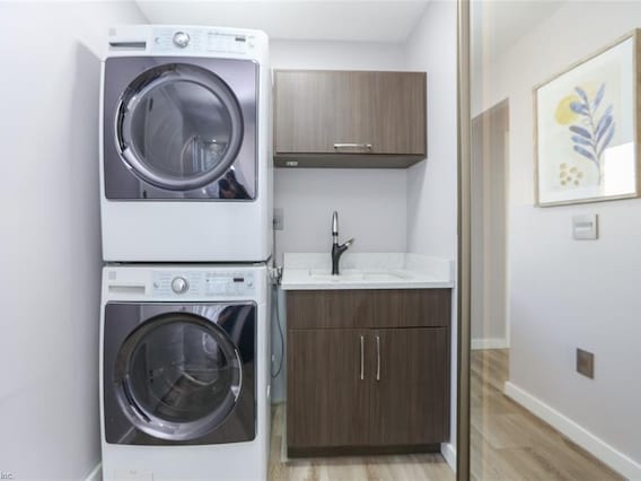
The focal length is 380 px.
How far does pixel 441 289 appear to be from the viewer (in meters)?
1.81

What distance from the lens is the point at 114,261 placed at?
153cm

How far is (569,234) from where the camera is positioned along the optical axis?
1.17 meters

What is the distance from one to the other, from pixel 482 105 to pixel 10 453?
80.7 inches

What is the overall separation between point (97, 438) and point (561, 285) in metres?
1.92

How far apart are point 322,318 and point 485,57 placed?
133 centimetres

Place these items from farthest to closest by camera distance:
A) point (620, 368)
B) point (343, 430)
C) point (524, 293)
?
1. point (343, 430)
2. point (524, 293)
3. point (620, 368)

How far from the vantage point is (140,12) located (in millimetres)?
2189

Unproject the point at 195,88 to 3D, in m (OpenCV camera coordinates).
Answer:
(-0.49, -0.60, 1.50)

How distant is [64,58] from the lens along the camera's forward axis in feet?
4.73

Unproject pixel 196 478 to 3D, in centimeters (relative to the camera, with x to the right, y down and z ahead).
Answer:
(-49, 94, 152)

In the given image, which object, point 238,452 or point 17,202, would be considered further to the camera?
point 238,452

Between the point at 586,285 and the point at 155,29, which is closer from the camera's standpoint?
the point at 586,285

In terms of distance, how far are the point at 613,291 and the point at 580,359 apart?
245 millimetres

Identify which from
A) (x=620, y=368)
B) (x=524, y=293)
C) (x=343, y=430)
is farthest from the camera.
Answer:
(x=343, y=430)

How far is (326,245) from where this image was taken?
2.53 meters

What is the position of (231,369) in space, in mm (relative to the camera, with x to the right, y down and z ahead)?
(-350, 513, 1517)

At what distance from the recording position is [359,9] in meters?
2.12

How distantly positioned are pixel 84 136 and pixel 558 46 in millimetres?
1771

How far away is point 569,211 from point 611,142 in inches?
8.8

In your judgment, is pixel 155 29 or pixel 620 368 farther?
pixel 155 29

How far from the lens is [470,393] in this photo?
1644 millimetres

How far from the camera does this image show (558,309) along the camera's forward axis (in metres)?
1.24
